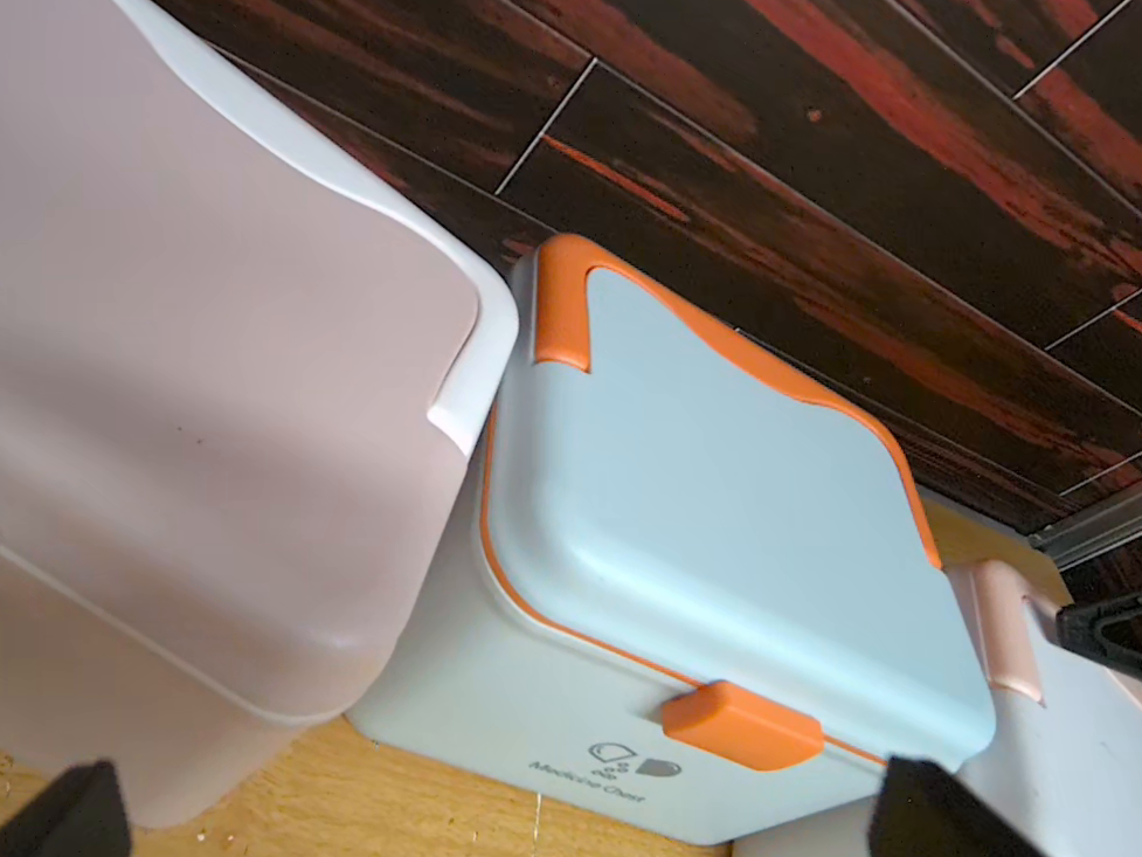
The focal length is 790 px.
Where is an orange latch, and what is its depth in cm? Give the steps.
Location: (746, 726)
Opposite edges: (673, 699), (816, 756)
Span in the image = sqrt((816 - 673)^2 + (756 - 699)^2) = 154 px
Actual span: about 5.1 cm
Depth = focal length * actual span / span in the image = 790 * 5.1 / 154 = 26.2 cm
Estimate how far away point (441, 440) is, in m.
0.217
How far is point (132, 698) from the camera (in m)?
0.194
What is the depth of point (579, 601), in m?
0.230
